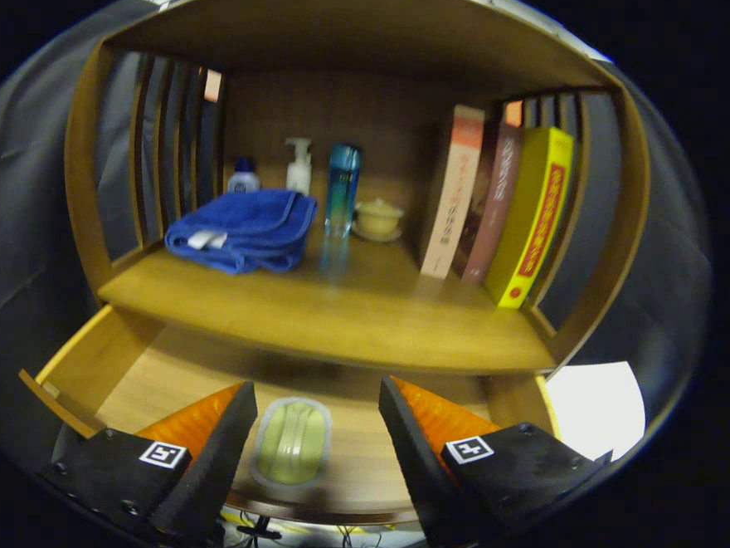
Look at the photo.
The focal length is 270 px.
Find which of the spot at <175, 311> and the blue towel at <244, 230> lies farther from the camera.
blue towel at <244, 230>
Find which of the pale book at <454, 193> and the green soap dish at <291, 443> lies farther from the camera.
pale book
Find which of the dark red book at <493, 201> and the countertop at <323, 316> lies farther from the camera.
dark red book
